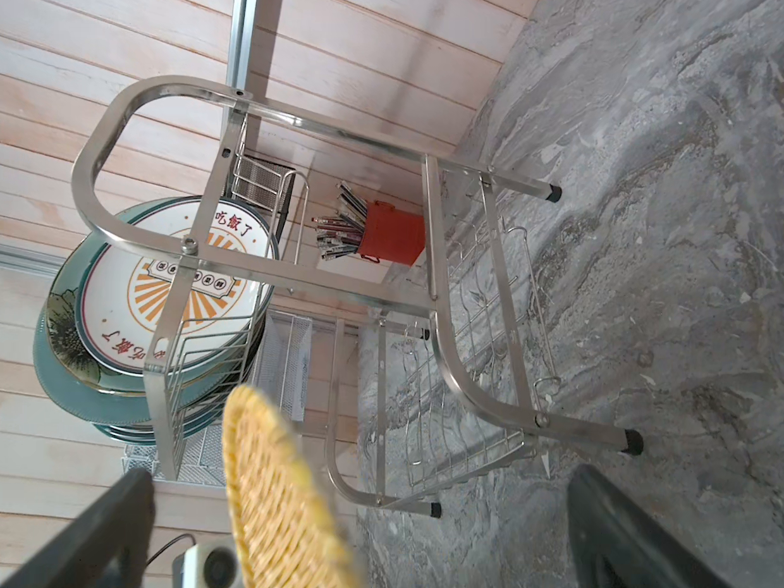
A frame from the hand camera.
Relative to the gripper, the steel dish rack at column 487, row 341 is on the right.
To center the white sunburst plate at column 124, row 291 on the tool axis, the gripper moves 21.2 cm left and 12.3 cm down.
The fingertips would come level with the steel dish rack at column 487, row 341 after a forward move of 34.5 cm.
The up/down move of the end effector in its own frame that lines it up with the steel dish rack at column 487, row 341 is 23.6 cm down.
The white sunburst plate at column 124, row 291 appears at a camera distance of 39.4 cm.
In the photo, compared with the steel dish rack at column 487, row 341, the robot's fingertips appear lower.
